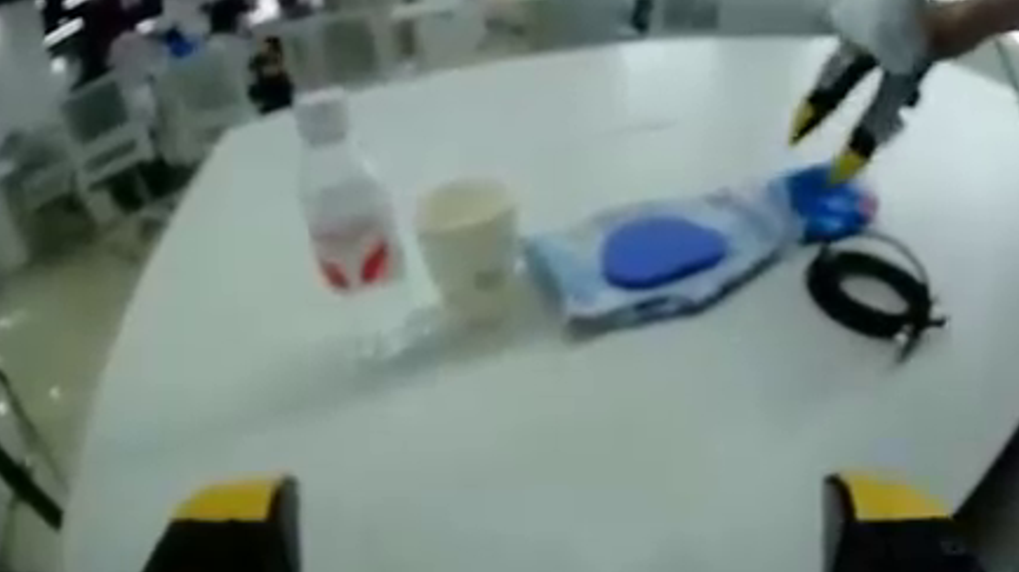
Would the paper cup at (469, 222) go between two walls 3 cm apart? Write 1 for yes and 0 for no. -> 0
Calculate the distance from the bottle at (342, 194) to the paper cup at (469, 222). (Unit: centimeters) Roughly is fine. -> 8 cm
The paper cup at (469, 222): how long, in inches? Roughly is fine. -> 4 in
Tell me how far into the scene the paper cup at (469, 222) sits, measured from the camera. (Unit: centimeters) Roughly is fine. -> 30 cm
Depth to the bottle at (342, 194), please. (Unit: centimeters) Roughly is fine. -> 26 cm
